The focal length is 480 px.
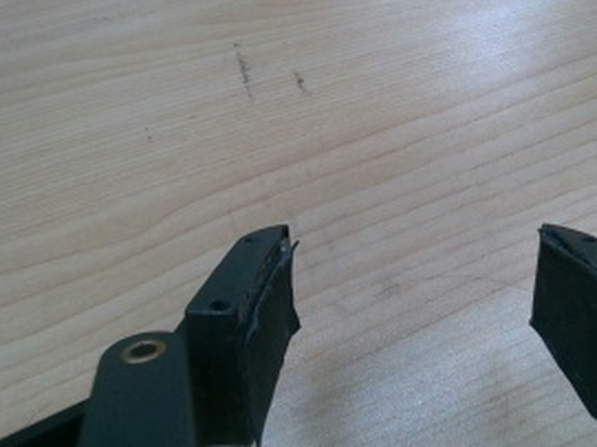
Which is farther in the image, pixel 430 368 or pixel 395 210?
pixel 395 210

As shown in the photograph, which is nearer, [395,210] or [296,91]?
[395,210]

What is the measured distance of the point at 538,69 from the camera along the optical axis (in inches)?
7.05

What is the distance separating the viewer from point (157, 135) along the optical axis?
19.5 centimetres

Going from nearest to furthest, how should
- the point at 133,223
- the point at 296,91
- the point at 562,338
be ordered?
the point at 562,338 < the point at 133,223 < the point at 296,91

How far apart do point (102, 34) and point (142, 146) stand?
0.278 feet

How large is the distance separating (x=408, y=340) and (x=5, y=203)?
0.503 ft

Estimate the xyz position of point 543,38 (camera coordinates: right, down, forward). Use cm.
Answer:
(10.2, -7.8, 18.9)

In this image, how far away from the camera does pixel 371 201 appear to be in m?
0.16

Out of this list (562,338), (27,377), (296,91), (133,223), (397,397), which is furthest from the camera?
(296,91)

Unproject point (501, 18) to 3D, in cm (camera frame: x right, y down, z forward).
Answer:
(8.9, -9.0, 20.0)

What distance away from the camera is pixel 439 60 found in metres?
0.19

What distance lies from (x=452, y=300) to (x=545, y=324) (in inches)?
1.70

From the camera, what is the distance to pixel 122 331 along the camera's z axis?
14.9 cm

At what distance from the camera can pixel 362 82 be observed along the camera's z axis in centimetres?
19.2

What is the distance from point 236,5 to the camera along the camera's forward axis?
0.24m

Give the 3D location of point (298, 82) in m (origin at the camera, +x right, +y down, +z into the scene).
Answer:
(0.001, -0.058, 0.199)

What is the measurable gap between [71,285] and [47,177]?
0.173ft

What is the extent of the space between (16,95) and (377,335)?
192 millimetres

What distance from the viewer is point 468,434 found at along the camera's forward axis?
113mm

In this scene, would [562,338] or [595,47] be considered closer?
[562,338]

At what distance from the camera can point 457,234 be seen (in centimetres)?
14.5

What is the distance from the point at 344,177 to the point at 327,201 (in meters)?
0.01
